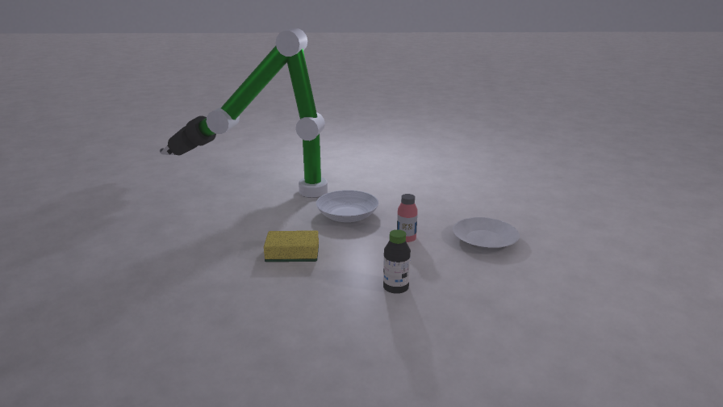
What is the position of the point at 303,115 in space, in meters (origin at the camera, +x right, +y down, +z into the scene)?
(-0.145, -0.222, 1.246)

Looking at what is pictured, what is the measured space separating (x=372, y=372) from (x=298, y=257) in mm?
348

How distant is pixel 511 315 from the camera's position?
865mm

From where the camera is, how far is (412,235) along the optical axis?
1100 mm

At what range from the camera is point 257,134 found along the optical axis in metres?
1.86

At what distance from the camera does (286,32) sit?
1.16m

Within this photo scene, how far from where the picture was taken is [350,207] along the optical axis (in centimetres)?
125.8

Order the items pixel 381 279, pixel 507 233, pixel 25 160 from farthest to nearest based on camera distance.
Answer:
pixel 25 160
pixel 507 233
pixel 381 279

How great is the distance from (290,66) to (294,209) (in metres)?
0.35

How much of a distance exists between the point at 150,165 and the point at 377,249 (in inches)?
34.18

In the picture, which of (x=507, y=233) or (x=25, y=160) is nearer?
(x=507, y=233)

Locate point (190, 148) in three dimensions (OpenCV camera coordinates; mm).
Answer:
(-443, -144, 1289)

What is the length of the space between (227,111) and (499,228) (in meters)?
0.71

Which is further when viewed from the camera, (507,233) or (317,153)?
(317,153)

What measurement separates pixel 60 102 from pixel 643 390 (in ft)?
8.39

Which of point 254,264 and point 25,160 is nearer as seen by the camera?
point 254,264

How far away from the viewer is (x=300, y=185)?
1.32 m

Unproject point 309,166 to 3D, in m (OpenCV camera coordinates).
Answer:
(-0.136, -0.096, 1.302)

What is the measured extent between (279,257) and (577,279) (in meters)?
0.59

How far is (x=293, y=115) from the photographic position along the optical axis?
2.12 metres

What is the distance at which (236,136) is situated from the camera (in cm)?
183.1

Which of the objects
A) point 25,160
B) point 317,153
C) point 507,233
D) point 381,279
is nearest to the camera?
point 381,279

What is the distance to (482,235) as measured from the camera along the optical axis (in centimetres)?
112.4
